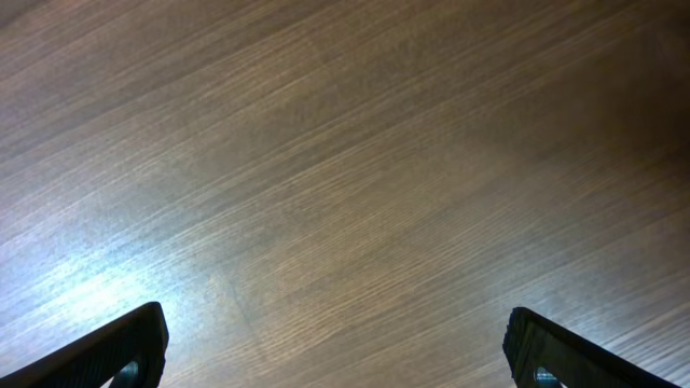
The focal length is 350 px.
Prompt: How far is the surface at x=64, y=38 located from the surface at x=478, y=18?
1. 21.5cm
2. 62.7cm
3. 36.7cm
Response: 3

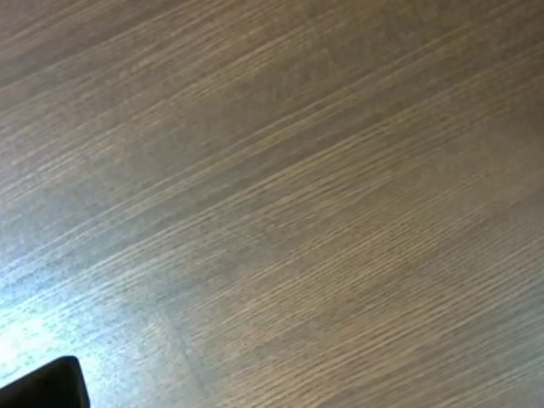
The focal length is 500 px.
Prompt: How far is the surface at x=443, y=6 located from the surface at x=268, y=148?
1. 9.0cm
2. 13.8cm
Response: 2

